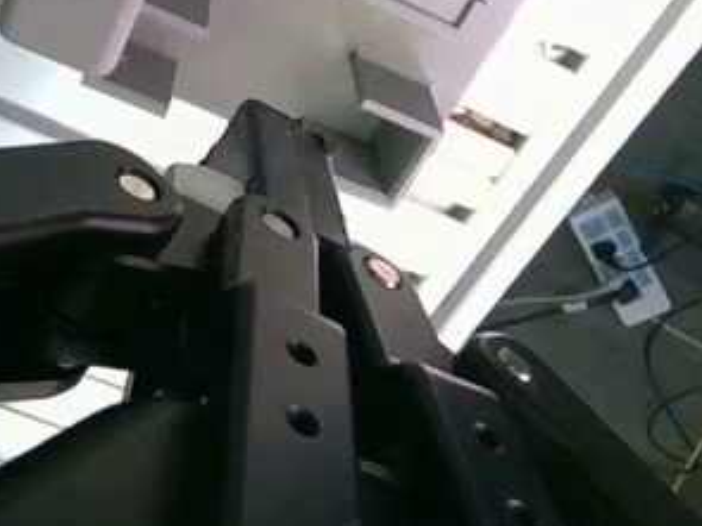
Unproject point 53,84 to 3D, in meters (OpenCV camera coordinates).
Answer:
(-0.120, -0.072, 0.366)

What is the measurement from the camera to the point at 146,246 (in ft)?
0.353

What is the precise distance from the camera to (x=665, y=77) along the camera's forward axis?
15.38 inches

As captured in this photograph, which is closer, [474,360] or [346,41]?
[474,360]

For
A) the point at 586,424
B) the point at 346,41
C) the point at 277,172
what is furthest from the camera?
the point at 346,41

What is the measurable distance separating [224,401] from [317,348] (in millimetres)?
15

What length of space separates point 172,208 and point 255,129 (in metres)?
0.049

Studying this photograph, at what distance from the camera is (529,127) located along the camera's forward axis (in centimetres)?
39.9

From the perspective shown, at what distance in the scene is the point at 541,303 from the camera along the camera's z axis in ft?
4.935

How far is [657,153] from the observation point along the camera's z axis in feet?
4.488

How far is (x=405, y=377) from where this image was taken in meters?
0.105

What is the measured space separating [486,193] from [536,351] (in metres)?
1.186

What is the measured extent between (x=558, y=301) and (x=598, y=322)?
0.278 feet

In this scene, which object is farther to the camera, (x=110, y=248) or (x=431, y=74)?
(x=431, y=74)

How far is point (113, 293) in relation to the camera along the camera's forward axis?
0.106 m

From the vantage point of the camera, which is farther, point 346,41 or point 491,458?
point 346,41

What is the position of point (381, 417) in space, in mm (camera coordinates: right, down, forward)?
(3, 17, 108)

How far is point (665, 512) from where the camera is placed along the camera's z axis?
0.361ft

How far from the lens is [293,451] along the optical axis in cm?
8.1

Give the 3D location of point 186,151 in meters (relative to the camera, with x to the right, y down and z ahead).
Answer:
(-0.069, -0.047, 0.391)

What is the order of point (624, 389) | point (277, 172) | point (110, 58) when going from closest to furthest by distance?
point (277, 172), point (110, 58), point (624, 389)

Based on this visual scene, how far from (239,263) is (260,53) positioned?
26.7cm

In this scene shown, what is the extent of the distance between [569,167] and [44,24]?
0.856 feet
